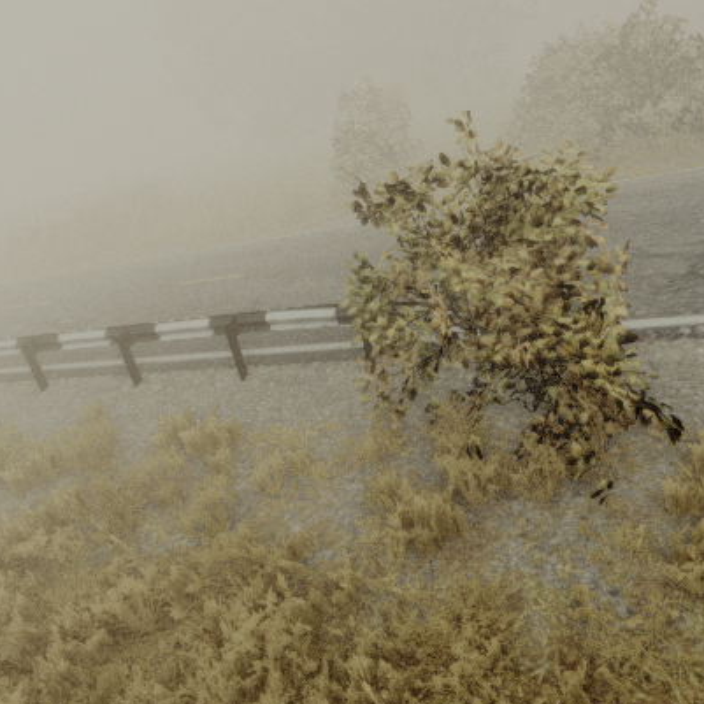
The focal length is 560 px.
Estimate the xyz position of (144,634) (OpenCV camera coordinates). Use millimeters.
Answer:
(-1672, 2225, 4685)

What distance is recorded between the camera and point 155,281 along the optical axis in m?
13.6

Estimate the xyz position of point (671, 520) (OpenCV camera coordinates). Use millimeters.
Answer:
(2284, 1179, 4316)

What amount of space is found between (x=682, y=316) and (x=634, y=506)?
9.83 ft

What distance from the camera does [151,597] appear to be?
4635 millimetres

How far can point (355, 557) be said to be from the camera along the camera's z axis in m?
4.71

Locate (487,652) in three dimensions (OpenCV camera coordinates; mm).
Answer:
(795, 1769, 3624)

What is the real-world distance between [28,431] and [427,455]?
19.8 ft

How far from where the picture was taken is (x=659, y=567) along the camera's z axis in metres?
4.03

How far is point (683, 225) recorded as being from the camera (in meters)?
8.70

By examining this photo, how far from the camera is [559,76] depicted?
58.5 ft

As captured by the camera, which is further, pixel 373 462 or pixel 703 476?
pixel 373 462

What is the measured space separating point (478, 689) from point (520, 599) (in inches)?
29.3

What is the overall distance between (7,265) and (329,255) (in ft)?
59.9

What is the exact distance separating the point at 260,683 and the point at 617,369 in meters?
3.25

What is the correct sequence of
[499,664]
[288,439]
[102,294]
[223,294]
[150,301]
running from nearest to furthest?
[499,664], [288,439], [223,294], [150,301], [102,294]

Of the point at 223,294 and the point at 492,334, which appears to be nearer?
the point at 492,334

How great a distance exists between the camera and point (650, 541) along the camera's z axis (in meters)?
4.21

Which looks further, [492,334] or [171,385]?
[171,385]

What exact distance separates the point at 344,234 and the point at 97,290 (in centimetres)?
660

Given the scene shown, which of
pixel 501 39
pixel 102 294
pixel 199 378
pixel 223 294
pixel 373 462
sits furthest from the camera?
pixel 501 39
